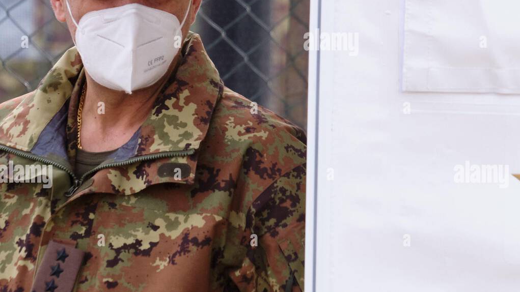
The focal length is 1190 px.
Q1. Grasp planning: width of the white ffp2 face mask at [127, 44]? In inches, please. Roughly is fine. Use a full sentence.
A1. The real-world width of the white ffp2 face mask at [127, 44] is close to 5in.

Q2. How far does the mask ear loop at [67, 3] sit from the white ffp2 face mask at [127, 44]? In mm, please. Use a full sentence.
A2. The actual distance between the white ffp2 face mask at [127, 44] and the mask ear loop at [67, 3] is close to 121mm.

